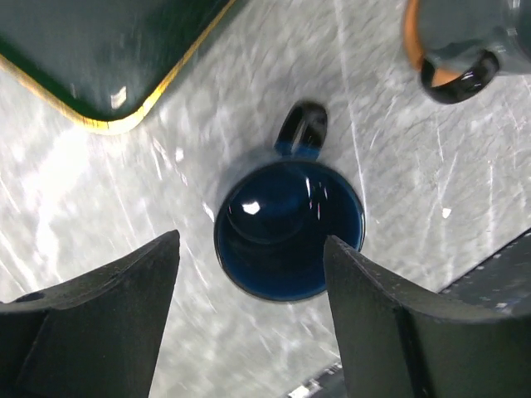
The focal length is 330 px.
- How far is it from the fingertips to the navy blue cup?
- The straight-line distance between the gripper tips and the navy blue cup is 10.7 cm.
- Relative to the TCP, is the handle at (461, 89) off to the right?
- yes
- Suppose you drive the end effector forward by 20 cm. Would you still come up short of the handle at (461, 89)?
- no
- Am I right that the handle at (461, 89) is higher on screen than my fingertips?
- Yes.
